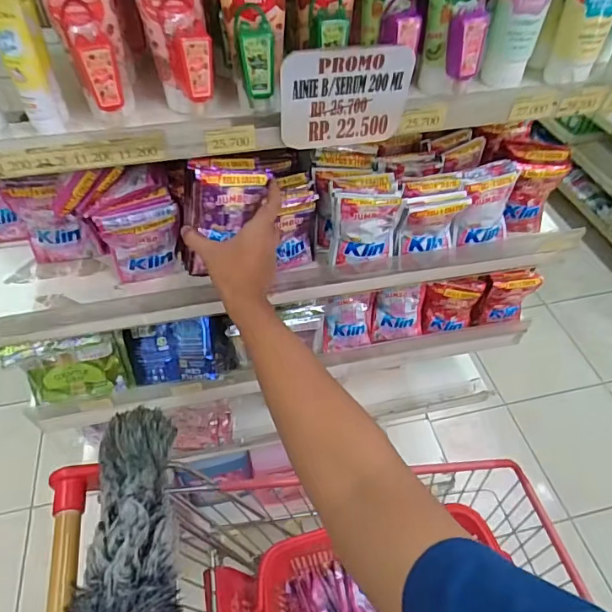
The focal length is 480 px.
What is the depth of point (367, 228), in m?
0.63
